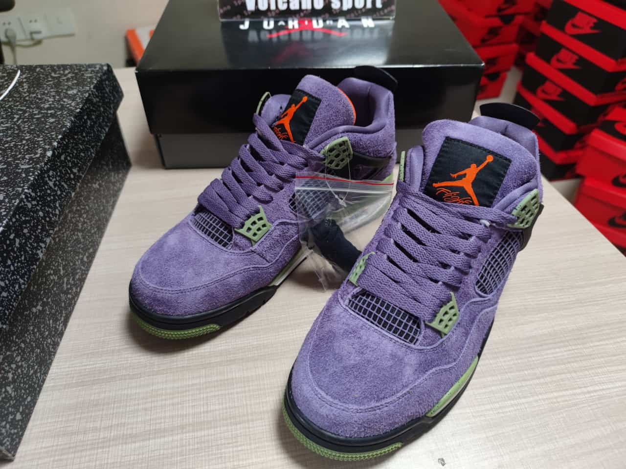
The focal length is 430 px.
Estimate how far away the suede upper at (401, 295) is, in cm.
33.3
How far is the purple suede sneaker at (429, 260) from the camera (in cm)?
33.3
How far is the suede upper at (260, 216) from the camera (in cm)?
39.5
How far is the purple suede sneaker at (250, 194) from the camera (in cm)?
39.5
